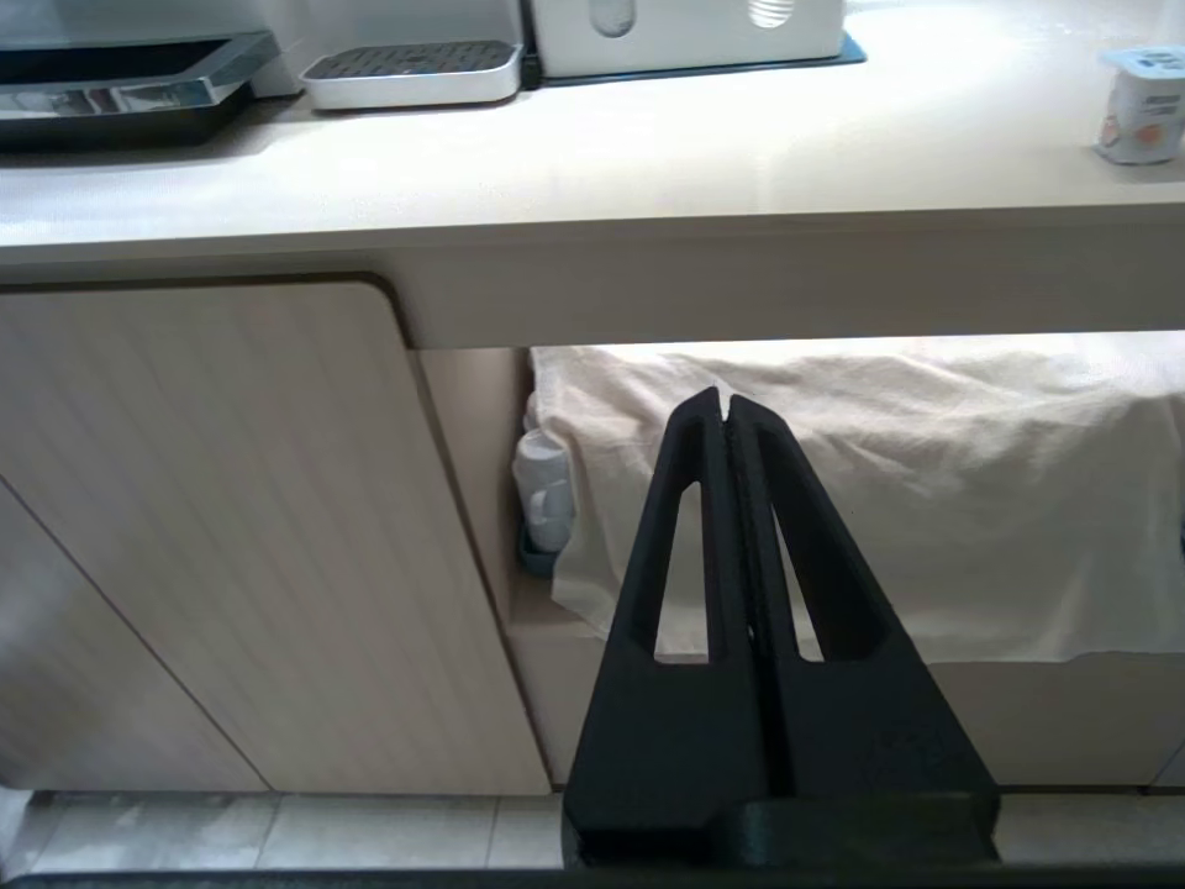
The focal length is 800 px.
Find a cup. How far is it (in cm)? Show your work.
Position in the image: (1149, 104)
Edges: (1157, 163), (1168, 46)
Span in pixels = sqrt((1168 - 1157)^2 + (163 - 46)^2) = 118 px
Actual span: about 7.5 cm
Distance from the camera = focal length * actual span / span in pixels = 800 * 7.5 / 118 = 50.8 cm
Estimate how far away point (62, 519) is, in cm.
75.2
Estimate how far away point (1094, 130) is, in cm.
59.9
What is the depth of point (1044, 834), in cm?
106.8
